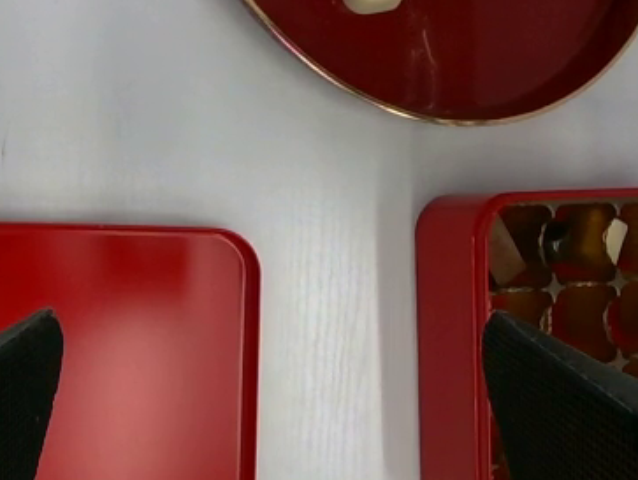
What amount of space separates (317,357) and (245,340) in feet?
0.135

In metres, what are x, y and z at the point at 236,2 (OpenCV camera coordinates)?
(-0.040, -0.115, 0.332)

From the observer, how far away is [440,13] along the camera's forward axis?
37.3 cm

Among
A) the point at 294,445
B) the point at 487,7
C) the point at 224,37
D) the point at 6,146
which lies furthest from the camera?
the point at 487,7

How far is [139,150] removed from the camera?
1.039 ft

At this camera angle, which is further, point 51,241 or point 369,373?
point 369,373

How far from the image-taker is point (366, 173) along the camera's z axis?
36.3cm

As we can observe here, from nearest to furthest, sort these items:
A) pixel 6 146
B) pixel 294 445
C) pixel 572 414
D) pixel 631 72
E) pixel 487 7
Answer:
1. pixel 572 414
2. pixel 6 146
3. pixel 294 445
4. pixel 487 7
5. pixel 631 72

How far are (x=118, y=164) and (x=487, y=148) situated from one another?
0.203 m

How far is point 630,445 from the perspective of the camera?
90mm

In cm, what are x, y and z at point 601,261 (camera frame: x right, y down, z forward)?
(15.6, 1.2, 38.8)

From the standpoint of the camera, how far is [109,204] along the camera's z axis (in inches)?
12.31

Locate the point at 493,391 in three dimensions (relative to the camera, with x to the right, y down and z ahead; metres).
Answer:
(0.036, 0.032, 0.146)

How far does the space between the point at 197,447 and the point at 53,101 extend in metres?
0.175

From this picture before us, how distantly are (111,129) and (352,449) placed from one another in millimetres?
204

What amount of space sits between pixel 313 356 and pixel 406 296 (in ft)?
0.201

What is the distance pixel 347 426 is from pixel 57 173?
194 mm

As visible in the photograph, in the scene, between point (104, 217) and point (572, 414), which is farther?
point (104, 217)

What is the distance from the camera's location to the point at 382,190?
0.367 m

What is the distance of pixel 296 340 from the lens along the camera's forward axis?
0.351m

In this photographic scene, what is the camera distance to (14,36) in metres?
0.294

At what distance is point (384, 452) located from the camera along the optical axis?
1.225 feet
